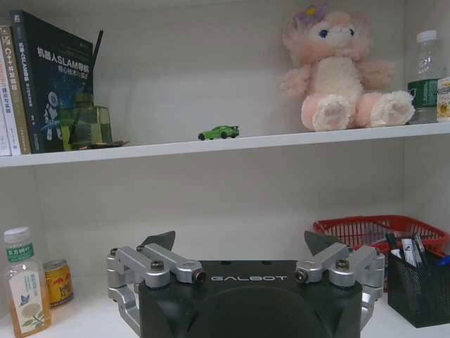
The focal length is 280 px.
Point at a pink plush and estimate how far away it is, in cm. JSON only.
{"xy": [328, 46], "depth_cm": 55.5}
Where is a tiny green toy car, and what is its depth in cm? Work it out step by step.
Pixel: (223, 132)
Edges: (199, 133), (239, 131)
Span in the image = sqrt((239 - 199)**2 + (133 - 131)**2) = 40 px
True span ~ 7.9 cm
Distance from the camera = focal length * true span / span in the image = 280 * 7.9 / 40 = 55.3 cm
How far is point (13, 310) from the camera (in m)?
0.52
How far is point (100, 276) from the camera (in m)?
0.75
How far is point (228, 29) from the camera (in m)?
0.67
